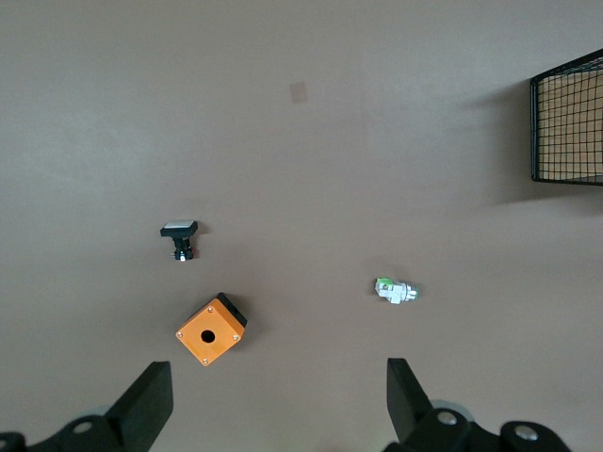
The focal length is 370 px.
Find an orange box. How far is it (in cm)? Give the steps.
Pixel: (209, 329)
Endpoints: (197, 312), (228, 348)
Span in pixels = √((228 − 197)² + (348 − 312)²) = 48 px
True span ≈ 7.4 cm
Depth = focal length × true span / span in pixels = 370 × 7.4 / 48 = 57.0 cm
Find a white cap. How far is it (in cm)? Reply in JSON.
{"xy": [178, 238], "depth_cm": 57.2}
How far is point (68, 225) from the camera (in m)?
0.599
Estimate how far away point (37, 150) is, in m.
0.578
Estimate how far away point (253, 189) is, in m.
0.584
